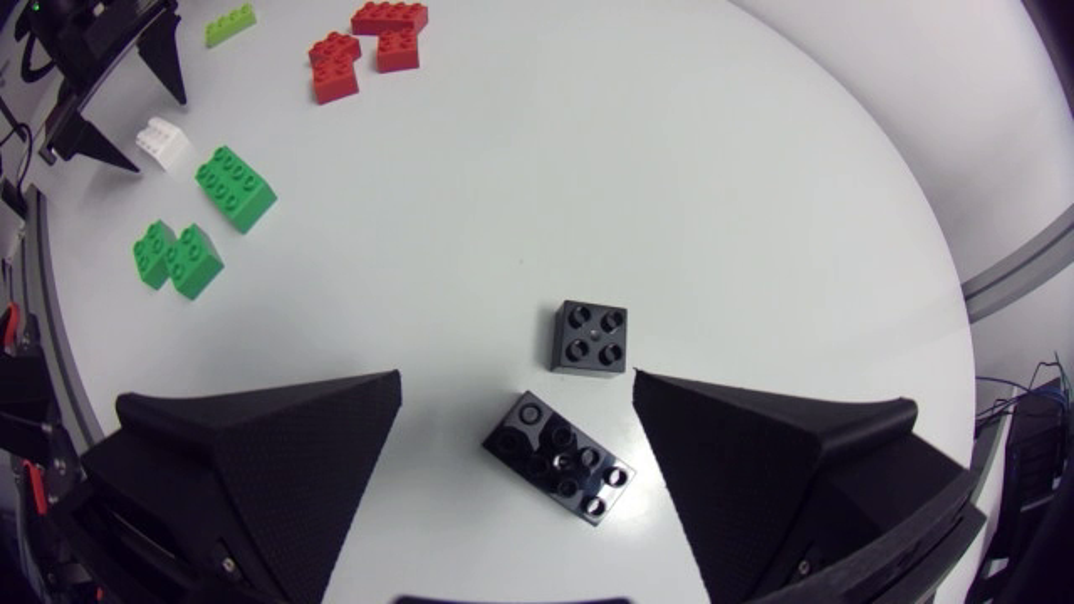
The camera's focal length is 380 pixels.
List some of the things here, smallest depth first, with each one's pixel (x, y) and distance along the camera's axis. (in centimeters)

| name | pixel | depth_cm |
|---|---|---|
| black toy brick | [532, 440] | 14.9 |
| black toy brick | [588, 336] | 17.0 |
| green toy brick | [239, 192] | 17.5 |
| red toy brick | [334, 78] | 21.7 |
| red toy brick | [334, 44] | 22.9 |
| red toy brick | [396, 49] | 23.3 |
| red toy brick | [375, 17] | 25.1 |

